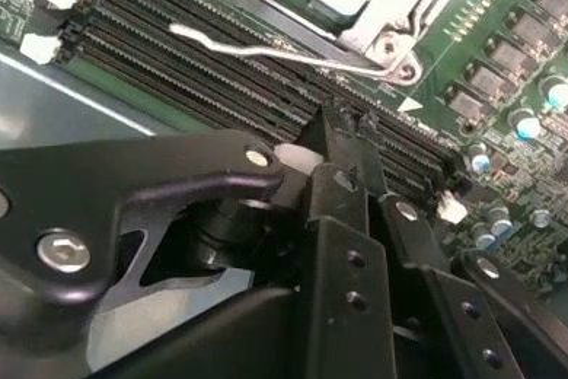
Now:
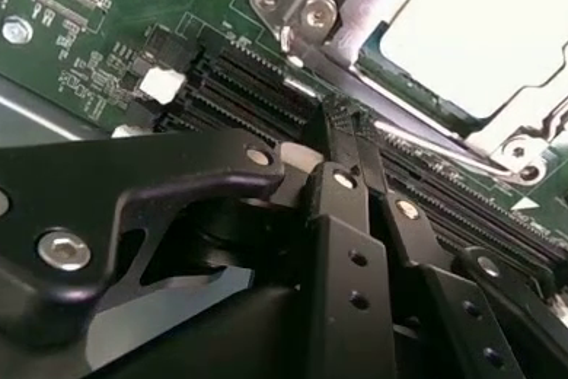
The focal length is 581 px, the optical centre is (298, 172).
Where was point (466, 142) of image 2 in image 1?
[341, 40]
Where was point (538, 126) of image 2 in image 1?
[404, 23]
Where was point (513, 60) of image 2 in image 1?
out of view
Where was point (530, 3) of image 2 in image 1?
out of view
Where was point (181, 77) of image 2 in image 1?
out of view
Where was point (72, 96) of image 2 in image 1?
out of view
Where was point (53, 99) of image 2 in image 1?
out of view
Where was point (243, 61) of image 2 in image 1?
out of view
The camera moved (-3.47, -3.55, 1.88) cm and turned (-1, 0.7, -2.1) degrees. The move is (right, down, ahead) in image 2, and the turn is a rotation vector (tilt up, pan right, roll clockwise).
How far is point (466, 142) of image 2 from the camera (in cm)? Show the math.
In image 1: (341, 40)
Lens distortion: small
With the camera's turn undone = (341, 40) rotated by (1, -0.7, 2.1) degrees = (339, 31)
Parallax in x = 339 - 466 = -127 px
Pixels from centre = 339 - 298 = 41 px
Depth = (focal length * move right - pixels from centre * move ahead) / parallax = (581 * (-3.47) - 41 * 1.88) / (-127) = (-2016.07 - 77.08) / (-127) = -2093.15 / (-127) = 16.5 cm
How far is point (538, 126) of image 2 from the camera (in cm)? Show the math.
In image 1: (404, 23)
Lens distortion: small
With the camera's turn undone = (404, 23) rotated by (1, -0.7, 2.1) degrees = (403, 16)
Parallax in x = 403 - 538 = -135 px
Pixels from centre = 403 - 298 = 105 px
Depth = (focal length * move right - pixels from centre * move ahead) / parallax = (581 * (-3.47) - 105 * 1.88) / (-135) = (-2016.07 - 197.4) / (-135) = -2213.47 / (-135) = 16.4 cm
